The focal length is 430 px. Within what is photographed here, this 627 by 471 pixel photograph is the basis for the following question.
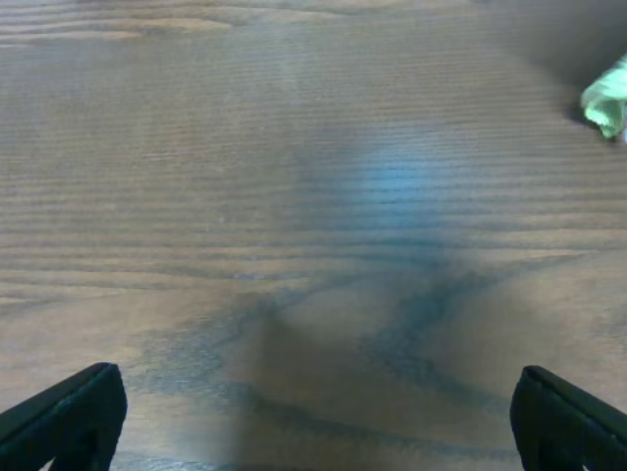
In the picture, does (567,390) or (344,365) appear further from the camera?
(344,365)

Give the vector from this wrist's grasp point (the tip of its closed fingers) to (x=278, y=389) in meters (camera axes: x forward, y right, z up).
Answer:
(0.090, -0.014, -0.033)

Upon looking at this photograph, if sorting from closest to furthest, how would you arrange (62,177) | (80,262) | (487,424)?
(487,424), (80,262), (62,177)

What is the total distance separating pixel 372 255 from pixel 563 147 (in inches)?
4.76

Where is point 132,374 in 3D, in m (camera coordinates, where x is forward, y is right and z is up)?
(0.192, -0.082, -0.063)

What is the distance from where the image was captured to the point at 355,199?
0.221m

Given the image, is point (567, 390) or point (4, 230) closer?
point (567, 390)

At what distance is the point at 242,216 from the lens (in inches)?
8.72

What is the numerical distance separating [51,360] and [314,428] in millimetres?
126

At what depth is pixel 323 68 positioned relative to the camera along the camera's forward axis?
261 mm

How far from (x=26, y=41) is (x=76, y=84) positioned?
2.49 inches

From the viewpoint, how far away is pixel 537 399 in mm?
85

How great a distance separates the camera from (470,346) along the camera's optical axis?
0.613 ft

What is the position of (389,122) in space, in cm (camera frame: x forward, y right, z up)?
(24.0, 4.3, 6.4)

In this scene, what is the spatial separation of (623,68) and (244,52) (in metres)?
0.214

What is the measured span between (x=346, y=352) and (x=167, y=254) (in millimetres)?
102

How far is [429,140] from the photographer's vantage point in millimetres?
233

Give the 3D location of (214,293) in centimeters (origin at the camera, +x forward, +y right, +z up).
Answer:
(20.5, -4.8, -2.8)

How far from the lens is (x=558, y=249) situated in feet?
0.664

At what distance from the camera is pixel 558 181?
0.713ft

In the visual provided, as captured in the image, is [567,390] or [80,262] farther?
[80,262]

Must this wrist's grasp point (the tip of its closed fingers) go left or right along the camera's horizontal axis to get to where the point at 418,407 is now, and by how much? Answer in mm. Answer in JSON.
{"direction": "right", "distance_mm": 45}

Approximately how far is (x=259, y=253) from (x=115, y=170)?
0.100 m

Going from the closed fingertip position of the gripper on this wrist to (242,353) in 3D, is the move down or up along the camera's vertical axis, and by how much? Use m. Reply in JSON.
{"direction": "down", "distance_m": 0.020}

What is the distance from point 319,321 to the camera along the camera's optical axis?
0.643 feet

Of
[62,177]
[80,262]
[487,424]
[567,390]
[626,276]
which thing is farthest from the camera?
[62,177]

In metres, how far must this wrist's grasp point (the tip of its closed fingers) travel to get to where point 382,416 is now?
0.097
